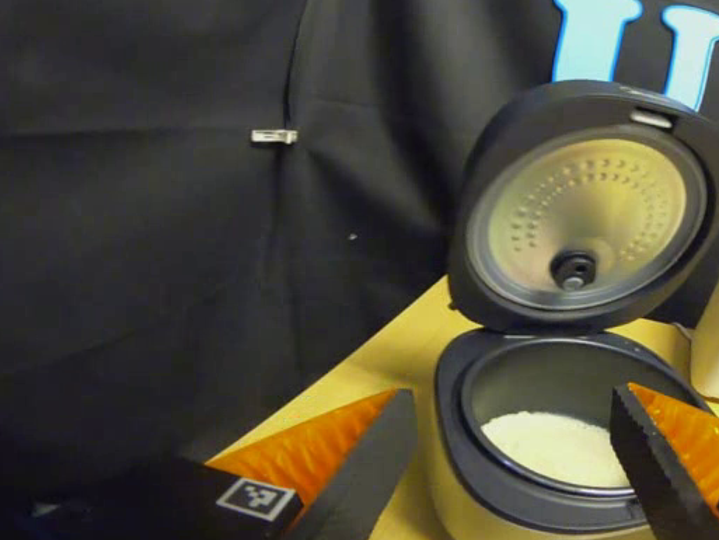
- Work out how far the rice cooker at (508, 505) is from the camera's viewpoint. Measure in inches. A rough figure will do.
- Approximately 9 in.
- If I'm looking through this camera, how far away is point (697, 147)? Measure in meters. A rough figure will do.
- About 0.23 m from the camera.
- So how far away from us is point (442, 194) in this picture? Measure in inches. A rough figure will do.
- Point (442, 194) sits about 33 in away.
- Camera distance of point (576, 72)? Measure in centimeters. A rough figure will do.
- Approximately 63 cm.
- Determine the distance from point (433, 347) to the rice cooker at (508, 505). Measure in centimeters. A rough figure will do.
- That's roughly 40 cm.
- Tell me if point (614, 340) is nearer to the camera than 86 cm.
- yep
